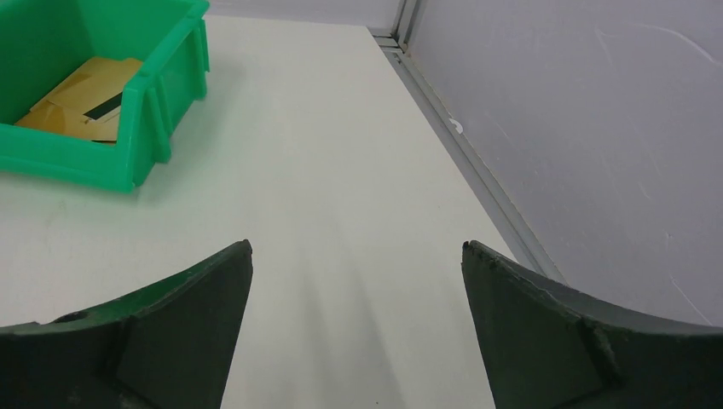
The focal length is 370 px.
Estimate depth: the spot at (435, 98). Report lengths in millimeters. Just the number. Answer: 505
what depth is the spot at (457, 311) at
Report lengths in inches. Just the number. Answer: 10.5
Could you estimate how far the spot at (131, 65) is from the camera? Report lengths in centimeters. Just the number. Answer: 33.9
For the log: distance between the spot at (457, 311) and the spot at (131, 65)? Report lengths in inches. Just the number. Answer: 14.1
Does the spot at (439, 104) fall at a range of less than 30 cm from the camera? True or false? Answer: false
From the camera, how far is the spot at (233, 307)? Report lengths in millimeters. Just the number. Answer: 125
